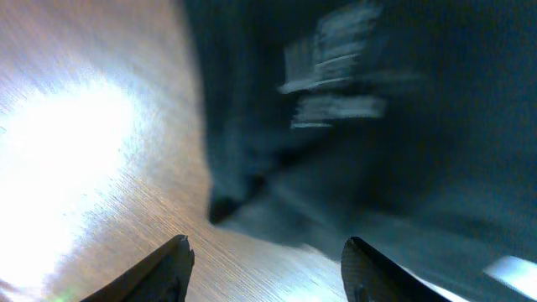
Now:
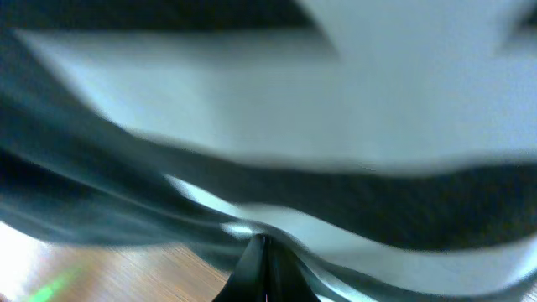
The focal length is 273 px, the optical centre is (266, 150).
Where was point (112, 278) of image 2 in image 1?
[211, 287]
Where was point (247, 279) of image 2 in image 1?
on the gripper
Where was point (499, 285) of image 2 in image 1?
out of view
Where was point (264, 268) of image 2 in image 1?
on the gripper
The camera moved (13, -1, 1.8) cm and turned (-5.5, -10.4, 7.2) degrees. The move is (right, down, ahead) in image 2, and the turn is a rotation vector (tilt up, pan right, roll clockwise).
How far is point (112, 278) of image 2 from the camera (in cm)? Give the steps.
Match in image 1: (211, 287)
Lens distortion: small
With the camera's turn undone = (211, 287) rotated by (5.5, 10.4, -7.2) degrees = (277, 256)
Parallax in x = 277 - 112 = 165 px
Pixels from centre = 277 - 266 = 11 px
Depth = (focal length · move right - pixels from centre · move ahead) / parallax = (273 · 13 - 11 · 1.8) / 165 = (3549 - 19.8) / 165 = 3529.2 / 165 = 21.4 cm
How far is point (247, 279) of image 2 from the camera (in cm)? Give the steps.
Match in image 1: it moves with the camera, so can't triangulate
Depth by eye ≈ 6.2 cm
